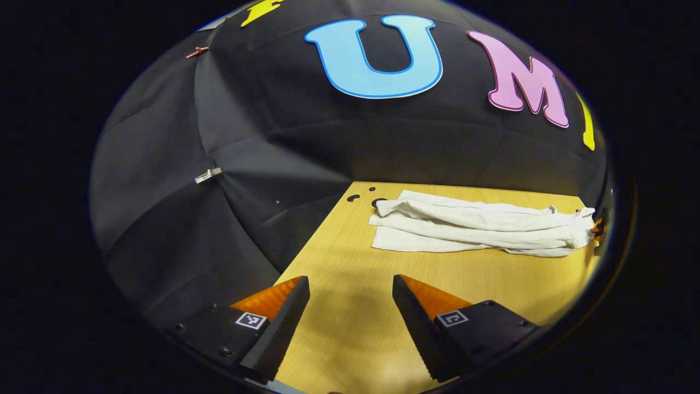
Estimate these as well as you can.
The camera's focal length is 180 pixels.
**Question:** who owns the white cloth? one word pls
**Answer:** Unknown

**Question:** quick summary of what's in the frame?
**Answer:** A fisheye view of a gripper over a wooden table with a folded white cloth on it, in front of black fabric decorated with colorful letters.

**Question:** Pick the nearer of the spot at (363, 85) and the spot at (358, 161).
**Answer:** the spot at (363, 85)

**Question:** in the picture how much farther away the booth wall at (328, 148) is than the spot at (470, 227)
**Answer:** 19.3 centimetres

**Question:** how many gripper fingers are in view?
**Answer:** Two fingers

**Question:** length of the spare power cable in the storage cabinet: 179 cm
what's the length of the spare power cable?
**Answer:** The spare power cable is 179 cm long.

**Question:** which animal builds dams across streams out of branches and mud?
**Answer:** Beavers build dams from branches and mud.

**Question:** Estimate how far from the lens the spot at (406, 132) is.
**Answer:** 42.0 centimetres

